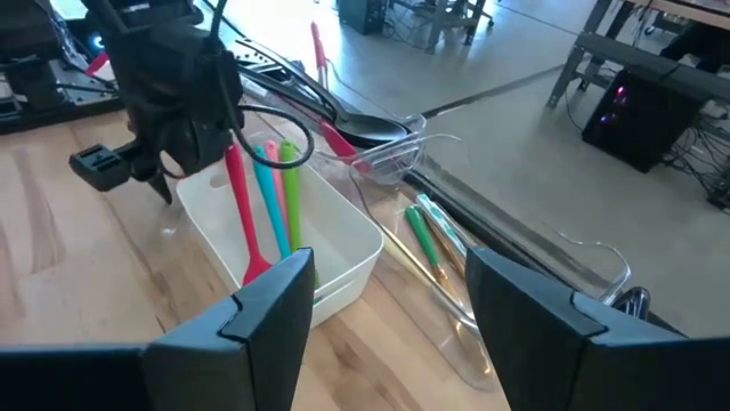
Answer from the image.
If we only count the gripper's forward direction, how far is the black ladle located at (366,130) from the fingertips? 37.9cm
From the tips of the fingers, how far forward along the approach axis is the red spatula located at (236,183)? 28.3cm
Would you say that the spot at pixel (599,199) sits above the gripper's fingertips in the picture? yes
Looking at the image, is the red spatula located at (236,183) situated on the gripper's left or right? left
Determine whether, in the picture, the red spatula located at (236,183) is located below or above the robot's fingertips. above
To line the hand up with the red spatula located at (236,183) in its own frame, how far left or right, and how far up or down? left by 14.7cm, then down by 6.5cm
